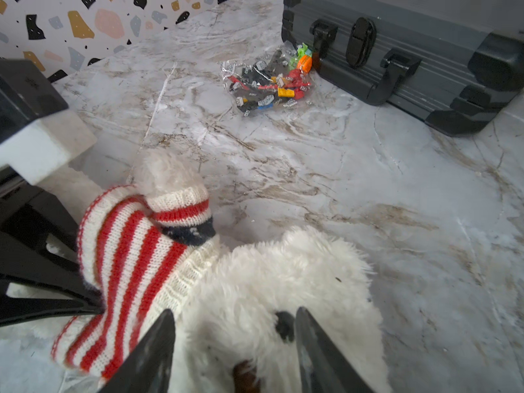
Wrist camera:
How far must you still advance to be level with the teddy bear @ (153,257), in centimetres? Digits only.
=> 4.0
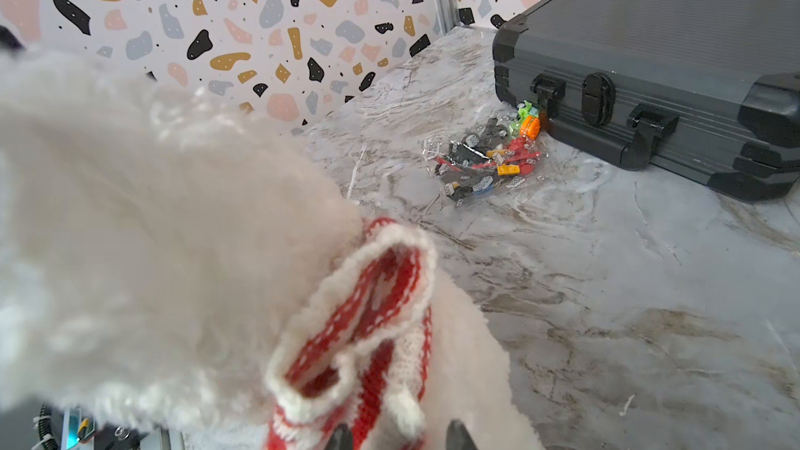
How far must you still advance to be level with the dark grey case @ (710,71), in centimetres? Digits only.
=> 25.0
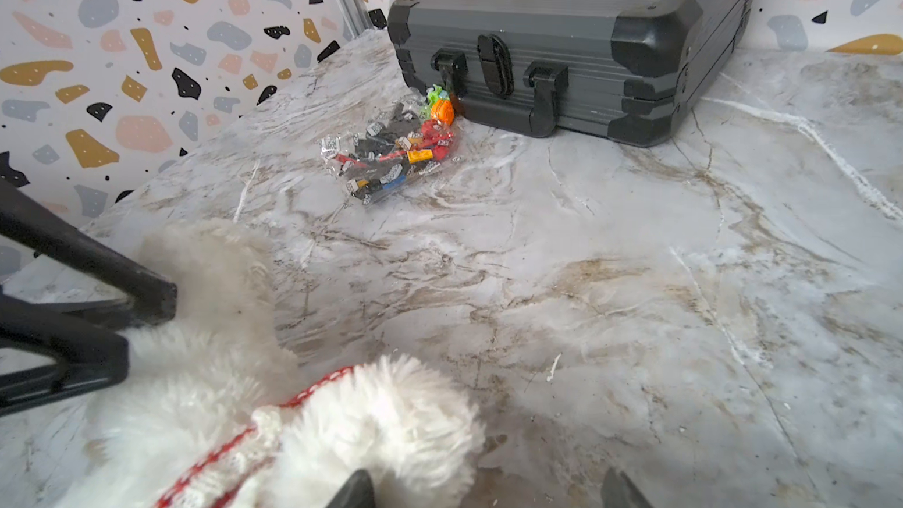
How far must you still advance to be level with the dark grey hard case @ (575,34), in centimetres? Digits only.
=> 29.3
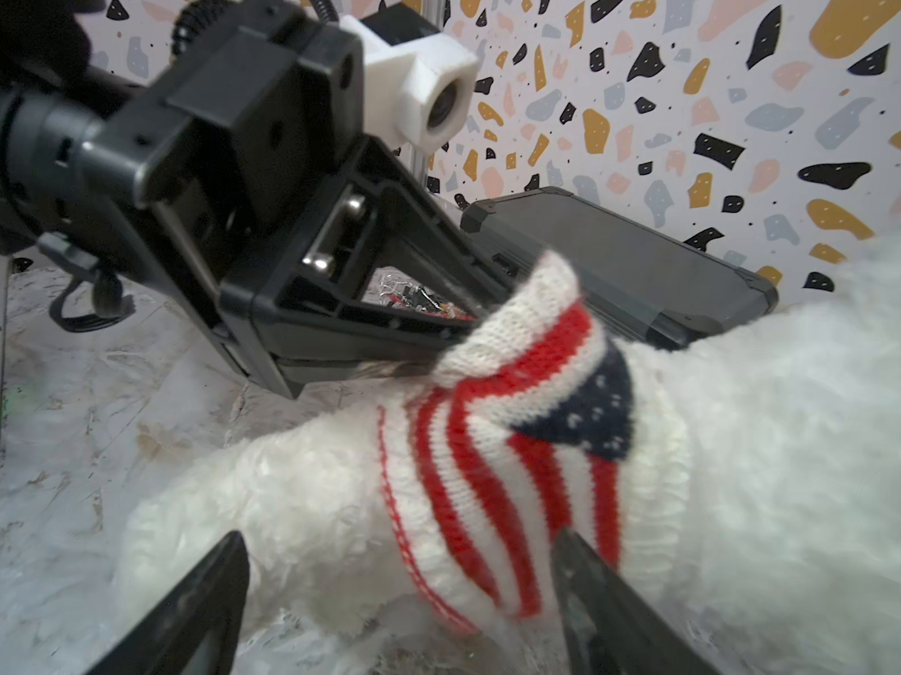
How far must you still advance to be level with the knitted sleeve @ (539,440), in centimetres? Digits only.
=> 1.2
